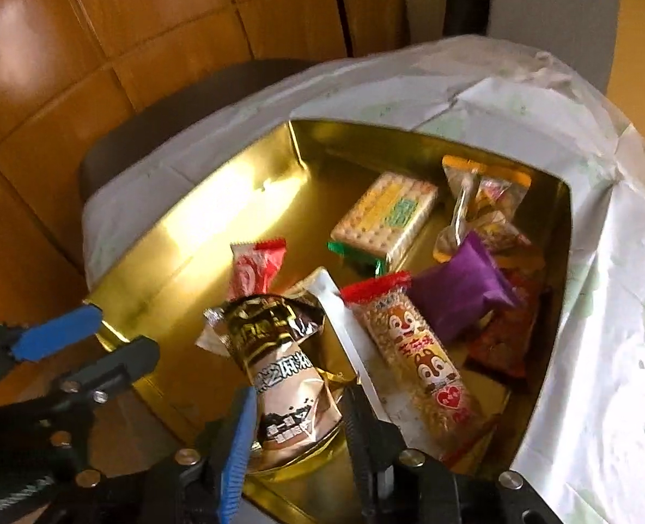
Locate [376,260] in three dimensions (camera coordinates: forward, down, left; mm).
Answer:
(226, -2, -37)

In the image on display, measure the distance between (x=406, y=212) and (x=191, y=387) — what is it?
0.648 feet

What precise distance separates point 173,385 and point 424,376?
16.8 centimetres

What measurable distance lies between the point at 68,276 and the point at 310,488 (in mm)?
1003

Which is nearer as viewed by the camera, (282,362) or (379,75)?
(282,362)

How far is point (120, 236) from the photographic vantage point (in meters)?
0.35

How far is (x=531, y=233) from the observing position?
9.15 inches

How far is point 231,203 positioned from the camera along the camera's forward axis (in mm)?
311

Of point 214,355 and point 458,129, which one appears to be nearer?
point 214,355

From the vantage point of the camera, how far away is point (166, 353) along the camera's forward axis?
0.23 m

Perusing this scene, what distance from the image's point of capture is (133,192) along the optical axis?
0.41 meters

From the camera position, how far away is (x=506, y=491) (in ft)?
0.19

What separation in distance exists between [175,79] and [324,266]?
2.715ft

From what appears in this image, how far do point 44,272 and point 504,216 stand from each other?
42.06 inches

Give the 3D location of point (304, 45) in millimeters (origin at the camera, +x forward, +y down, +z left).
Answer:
(963, -738, 46)

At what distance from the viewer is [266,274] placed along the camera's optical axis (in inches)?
9.17

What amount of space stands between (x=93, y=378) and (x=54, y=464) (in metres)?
0.04

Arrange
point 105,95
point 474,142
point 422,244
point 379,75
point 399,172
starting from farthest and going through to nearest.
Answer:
point 105,95 → point 379,75 → point 474,142 → point 399,172 → point 422,244

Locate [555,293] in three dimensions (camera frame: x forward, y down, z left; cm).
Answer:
(16.1, 1.3, -13.7)

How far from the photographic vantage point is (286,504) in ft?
0.47

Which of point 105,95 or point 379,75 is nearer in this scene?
point 379,75

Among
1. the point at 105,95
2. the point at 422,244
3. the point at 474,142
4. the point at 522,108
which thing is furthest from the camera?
the point at 105,95

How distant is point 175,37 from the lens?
0.69m
